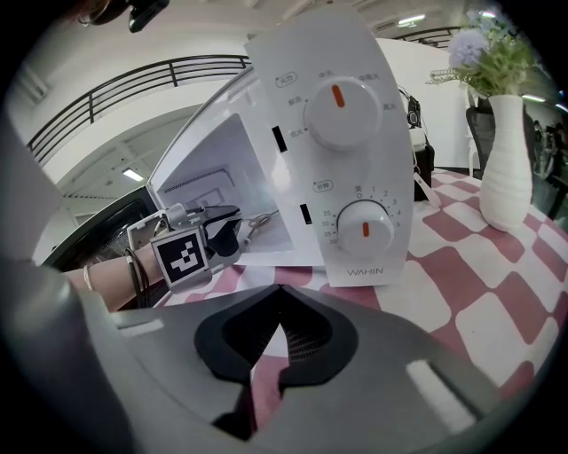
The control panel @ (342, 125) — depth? Approx. 2 inches.
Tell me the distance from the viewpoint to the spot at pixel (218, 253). Approx. 7 inches.
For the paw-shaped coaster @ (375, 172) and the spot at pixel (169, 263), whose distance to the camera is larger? No paw-shaped coaster in view.
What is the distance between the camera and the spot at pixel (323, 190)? Approx. 4 inches.
